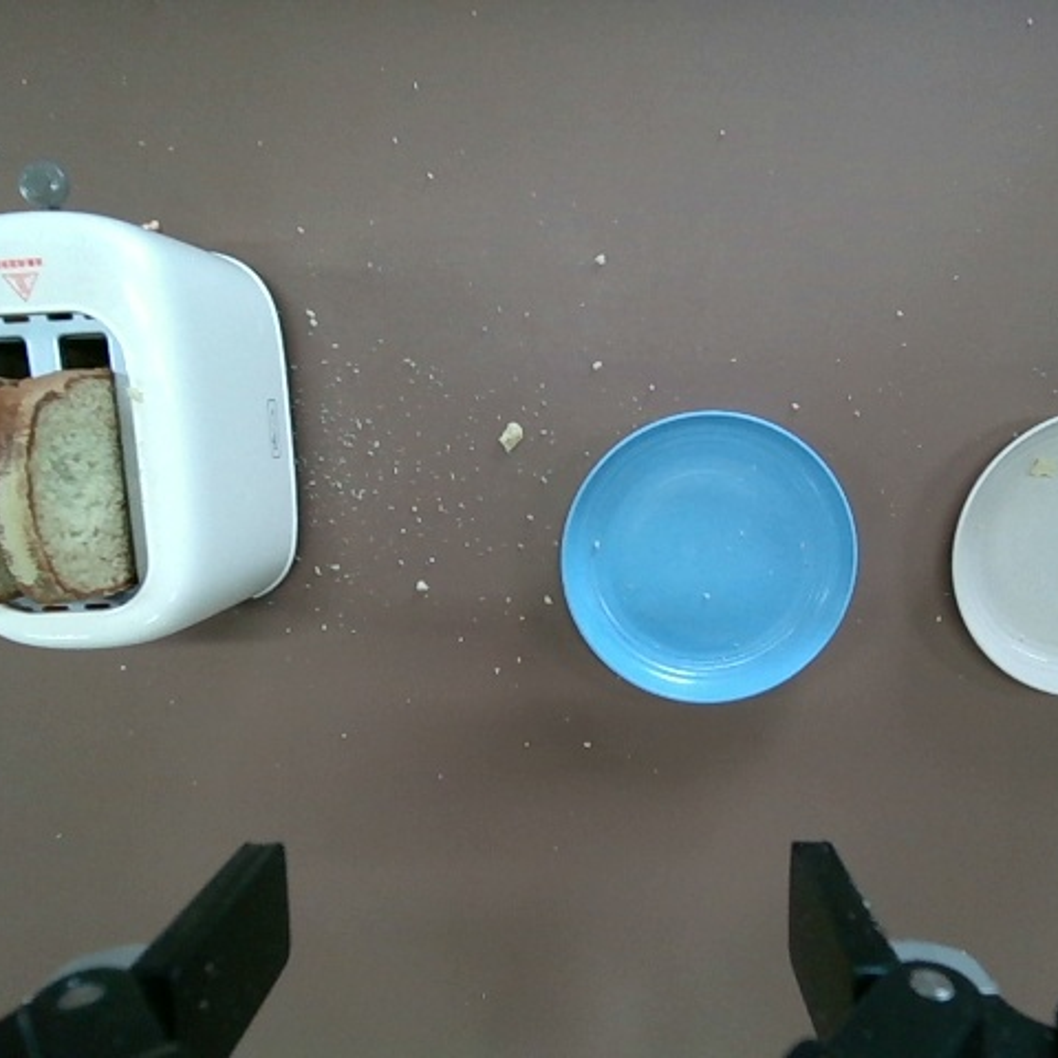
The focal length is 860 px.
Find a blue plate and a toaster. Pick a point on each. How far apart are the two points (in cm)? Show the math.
Blue plate: pixel (708, 560), depth ≈ 58.5 cm
Toaster: pixel (38, 292), depth ≈ 41.3 cm
Difference across the image ≈ 37.5 cm
Depth difference = 58.5 − 41.3 = 17.2 cm
Straight-line distance = √(difference across the image² + depth difference²) = √(37.5² + 17.2²) = 41.3 cm
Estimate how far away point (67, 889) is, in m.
0.633
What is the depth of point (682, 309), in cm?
56.7
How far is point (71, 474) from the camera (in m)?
0.396
